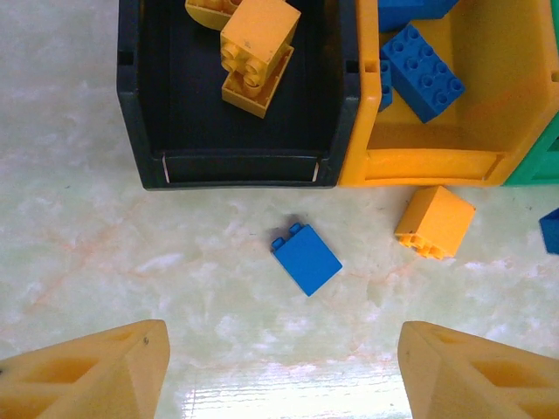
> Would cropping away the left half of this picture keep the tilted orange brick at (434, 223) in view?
yes
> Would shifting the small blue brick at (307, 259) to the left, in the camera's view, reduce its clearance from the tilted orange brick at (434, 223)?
no
